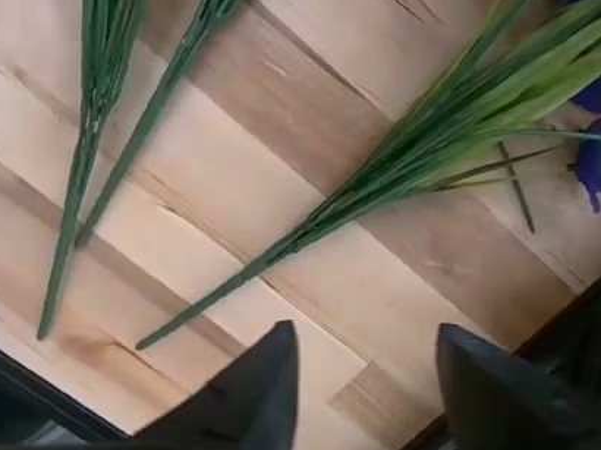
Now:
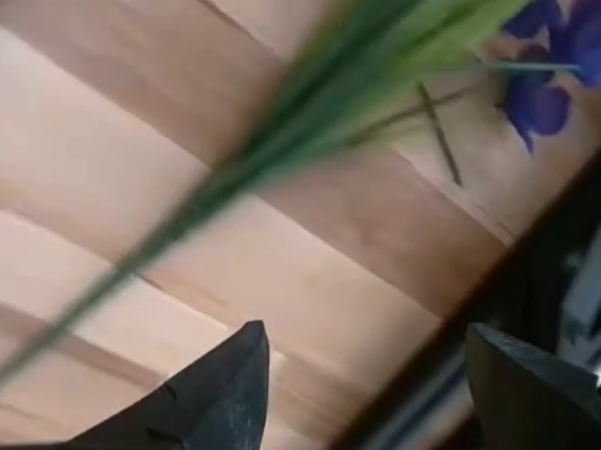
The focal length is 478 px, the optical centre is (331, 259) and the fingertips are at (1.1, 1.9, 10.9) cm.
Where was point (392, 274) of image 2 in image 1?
[465, 304]
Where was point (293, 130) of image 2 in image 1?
[391, 174]
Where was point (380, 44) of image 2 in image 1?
[466, 112]
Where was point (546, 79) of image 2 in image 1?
out of view
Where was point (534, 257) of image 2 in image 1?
[599, 302]
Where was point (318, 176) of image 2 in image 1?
[409, 212]
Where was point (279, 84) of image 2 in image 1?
[384, 138]
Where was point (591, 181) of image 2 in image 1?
out of view
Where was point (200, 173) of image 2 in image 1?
[317, 201]
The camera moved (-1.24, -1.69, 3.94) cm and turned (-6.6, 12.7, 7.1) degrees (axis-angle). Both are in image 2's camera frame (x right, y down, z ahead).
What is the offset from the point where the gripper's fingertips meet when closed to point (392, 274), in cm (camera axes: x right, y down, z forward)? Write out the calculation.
In image 1: (465, 304)
Lens distortion: small
Corrected for the turn = (465, 304) rotated by (6.6, -12.7, -7.1) degrees = (357, 238)
Shift in y = 238 − 274 = -36 px
Pixels from centre = 238 − 259 = -21 px
Depth = (focal length × move down − pixels from centre × move ahead) / shift = (478 × (-1.69) − (-21) × 3.94) / (-36) = (-807.82 − (-82.74)) / (-36) = -725.08 / (-36) = 20.1 cm
Right of the camera = (x − centre x) × depth / focal length = (392 − 331) × 20.1 / 478 = 2.6 cm
Down from the camera = (y − centre y) × depth / focal length = (274 − 259) × 20.1 / 478 = 0.6 cm
Offset = (right, down, depth) − fingertips = (2.6, 0.6, 20.1) − (1.1, 1.9, 10.9) = (1.5, -1.3, 9.2) cm
If I closed now, would that point be between the fingertips? no
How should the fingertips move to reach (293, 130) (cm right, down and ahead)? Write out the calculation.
In image 1: (391, 174)
Lens distortion: small
Corrected for the turn = (391, 174) rotated by (6.6, -12.7, -7.1) degrees = (270, 115)
Shift in x = 270 − 293 = -23 px
Pixels from centre = 270 − 331 = -61 px
Depth = (focal length × move right − pixels from centre × move ahead) / shift = (478 × (-1.24) − (-61) × 3.94) / (-23) = (-592.72 − (-240.34)) / (-23) = -352.38 / (-23) = 15.3 cm
Right of the camera = (x − centre x) × depth / focal length = (293 − 331) × 15.3 / 478 = -1.2 cm
Down from the camera = (y − centre y) × depth / focal length = (130 − 259) × 15.3 / 478 = -4.1 cm
Offset = (right, down, depth) − fingertips = (-1.2, -4.1, 15.3) − (1.1, 1.9, 10.9) = (-2.3, -6.0, 4.4) cm
If I closed now, would that point be between the fingertips? no
